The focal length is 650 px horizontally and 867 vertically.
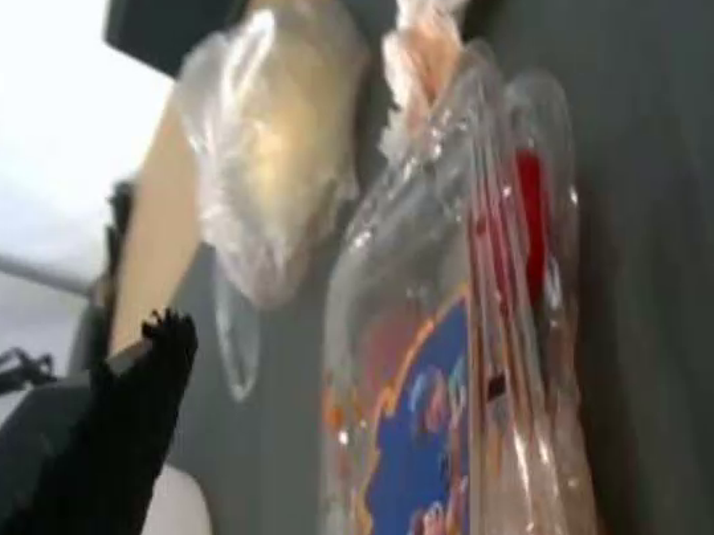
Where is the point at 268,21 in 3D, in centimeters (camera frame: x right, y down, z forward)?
(-3.6, -7.6, 27.6)

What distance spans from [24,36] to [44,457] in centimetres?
76.4

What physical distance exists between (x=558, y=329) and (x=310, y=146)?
16.8 centimetres

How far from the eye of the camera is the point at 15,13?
72.7cm

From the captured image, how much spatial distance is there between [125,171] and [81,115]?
0.263 feet

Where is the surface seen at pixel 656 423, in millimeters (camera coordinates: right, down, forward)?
(71, 28, 145)

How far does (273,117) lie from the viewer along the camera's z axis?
0.289m

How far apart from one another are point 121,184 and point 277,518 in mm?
680

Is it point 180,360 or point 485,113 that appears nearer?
point 180,360

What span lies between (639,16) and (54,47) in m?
0.722

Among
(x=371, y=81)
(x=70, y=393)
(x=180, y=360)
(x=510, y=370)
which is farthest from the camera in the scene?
(x=371, y=81)

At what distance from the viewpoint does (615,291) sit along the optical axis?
163 mm

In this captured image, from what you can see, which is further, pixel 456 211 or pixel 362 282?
pixel 362 282

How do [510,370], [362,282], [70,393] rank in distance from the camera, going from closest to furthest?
1. [70,393]
2. [510,370]
3. [362,282]

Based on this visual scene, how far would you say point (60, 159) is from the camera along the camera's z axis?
86.3 centimetres

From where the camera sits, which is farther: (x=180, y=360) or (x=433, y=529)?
(x=433, y=529)

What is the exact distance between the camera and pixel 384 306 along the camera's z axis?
0.197 metres

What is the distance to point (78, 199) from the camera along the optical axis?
2.991 feet

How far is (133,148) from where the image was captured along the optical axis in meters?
0.857

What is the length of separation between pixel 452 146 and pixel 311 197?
0.387 feet

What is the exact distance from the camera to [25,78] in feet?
2.569

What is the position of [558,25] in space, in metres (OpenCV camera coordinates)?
(0.064, -0.057, 0.202)

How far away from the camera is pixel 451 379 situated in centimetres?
16.2
